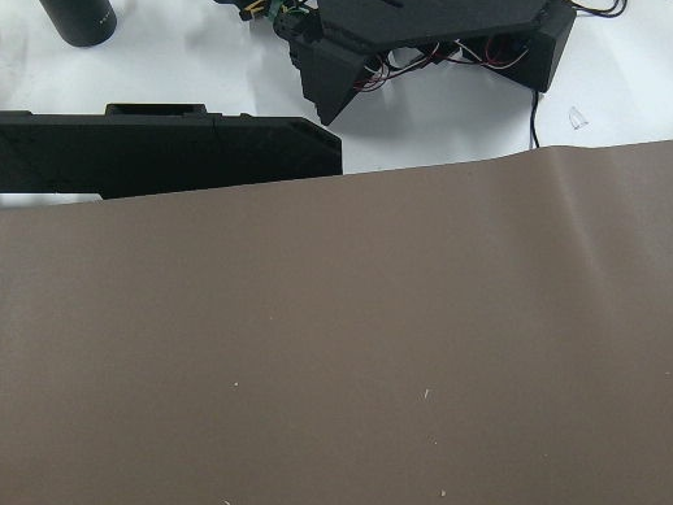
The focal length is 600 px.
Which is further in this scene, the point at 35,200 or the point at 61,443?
the point at 35,200

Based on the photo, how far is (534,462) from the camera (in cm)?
43.8

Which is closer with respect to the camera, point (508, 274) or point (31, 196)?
point (508, 274)

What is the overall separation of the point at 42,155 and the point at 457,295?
388 mm

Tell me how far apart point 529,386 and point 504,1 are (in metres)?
0.375

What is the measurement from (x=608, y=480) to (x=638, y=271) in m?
0.173

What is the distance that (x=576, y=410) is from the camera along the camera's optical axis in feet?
1.484

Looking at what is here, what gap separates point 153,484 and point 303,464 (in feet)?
0.354

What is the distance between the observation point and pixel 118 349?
0.484 metres

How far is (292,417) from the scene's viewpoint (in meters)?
0.458

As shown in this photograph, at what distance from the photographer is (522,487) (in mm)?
432

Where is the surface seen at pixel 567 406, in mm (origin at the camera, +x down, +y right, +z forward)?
(118, 176, 453)

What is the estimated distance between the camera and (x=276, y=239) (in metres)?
0.518

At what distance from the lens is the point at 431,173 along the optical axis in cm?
54.0

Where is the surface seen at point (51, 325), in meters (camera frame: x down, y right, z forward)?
(0.058, -0.227, 0.494)

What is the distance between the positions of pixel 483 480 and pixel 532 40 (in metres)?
0.443

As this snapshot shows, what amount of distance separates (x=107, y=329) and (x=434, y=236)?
0.278 meters

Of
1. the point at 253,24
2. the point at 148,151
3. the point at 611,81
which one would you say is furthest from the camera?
the point at 253,24

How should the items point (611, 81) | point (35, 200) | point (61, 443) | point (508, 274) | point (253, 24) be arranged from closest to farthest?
1. point (61, 443)
2. point (508, 274)
3. point (35, 200)
4. point (611, 81)
5. point (253, 24)

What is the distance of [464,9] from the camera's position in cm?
58.6

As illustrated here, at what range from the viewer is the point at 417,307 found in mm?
490

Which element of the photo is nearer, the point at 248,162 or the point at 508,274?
the point at 508,274

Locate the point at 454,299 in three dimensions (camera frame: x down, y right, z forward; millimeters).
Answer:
(38, 96, 492)
